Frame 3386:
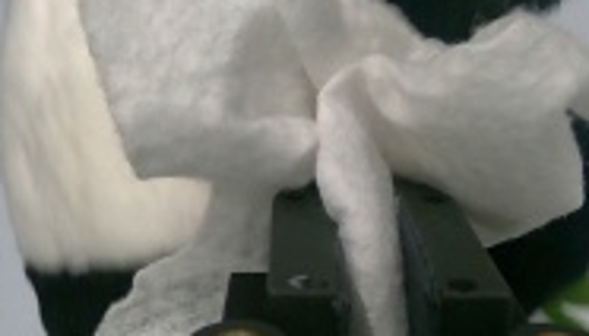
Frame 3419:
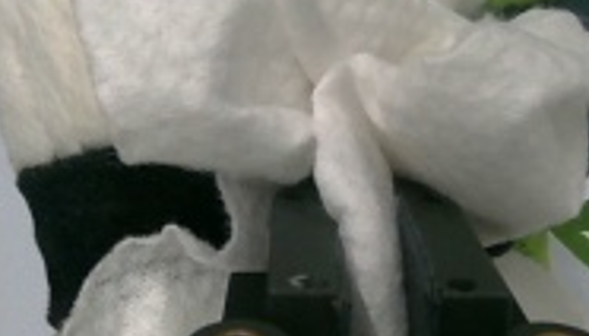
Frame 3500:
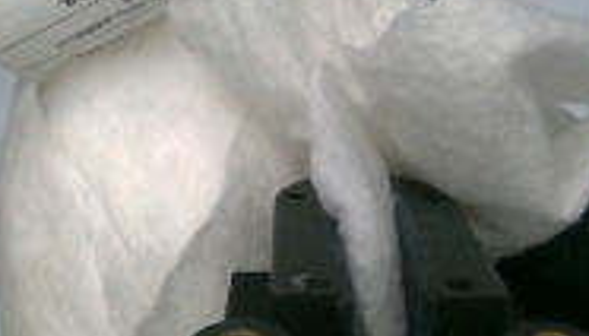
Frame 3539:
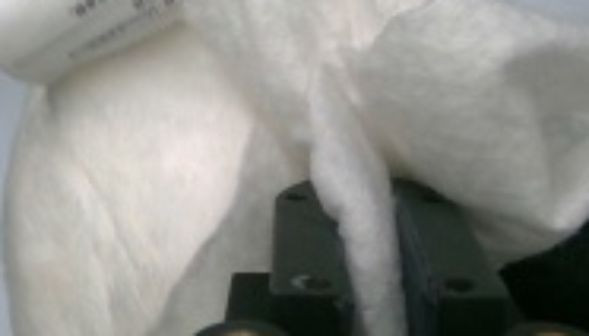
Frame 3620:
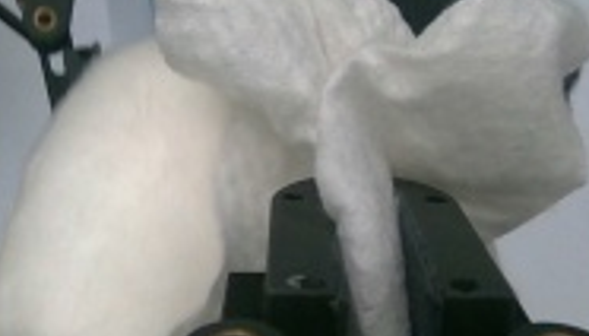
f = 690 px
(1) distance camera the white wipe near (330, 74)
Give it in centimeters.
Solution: roughly 9.9cm
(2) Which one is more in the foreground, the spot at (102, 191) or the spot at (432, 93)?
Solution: the spot at (432, 93)
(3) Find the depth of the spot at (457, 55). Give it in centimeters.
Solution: roughly 9.0cm
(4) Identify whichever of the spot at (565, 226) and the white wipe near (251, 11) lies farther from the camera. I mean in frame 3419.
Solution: the spot at (565, 226)
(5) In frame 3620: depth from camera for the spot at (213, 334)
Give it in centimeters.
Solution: roughly 7.1cm
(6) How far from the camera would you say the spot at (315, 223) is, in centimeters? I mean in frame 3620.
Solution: roughly 9.2cm
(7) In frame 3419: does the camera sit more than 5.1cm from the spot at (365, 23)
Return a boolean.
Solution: true
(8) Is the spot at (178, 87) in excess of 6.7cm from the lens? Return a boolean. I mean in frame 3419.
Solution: true
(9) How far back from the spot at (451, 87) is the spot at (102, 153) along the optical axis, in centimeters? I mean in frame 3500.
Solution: roughly 4.3cm
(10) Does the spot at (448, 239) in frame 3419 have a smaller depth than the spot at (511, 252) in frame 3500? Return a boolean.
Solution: true
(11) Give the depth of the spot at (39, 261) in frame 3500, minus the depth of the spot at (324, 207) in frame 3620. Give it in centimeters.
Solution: 4.2cm
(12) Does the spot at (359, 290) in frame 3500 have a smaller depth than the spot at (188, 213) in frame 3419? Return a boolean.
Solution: true
